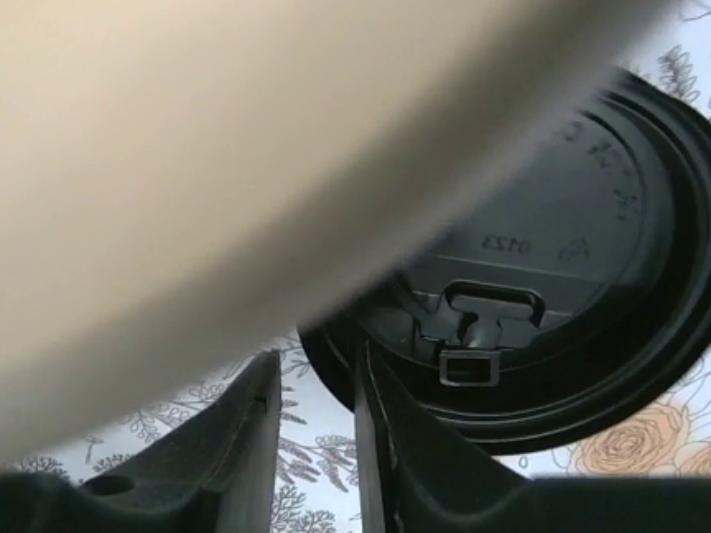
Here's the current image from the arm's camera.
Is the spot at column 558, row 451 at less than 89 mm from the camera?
No
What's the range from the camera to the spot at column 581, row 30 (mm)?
143 mm
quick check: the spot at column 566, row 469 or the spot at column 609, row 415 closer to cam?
The spot at column 609, row 415
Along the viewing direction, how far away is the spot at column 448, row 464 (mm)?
83 mm
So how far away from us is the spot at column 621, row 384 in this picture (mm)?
184 mm
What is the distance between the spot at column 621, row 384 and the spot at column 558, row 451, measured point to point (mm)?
43 mm
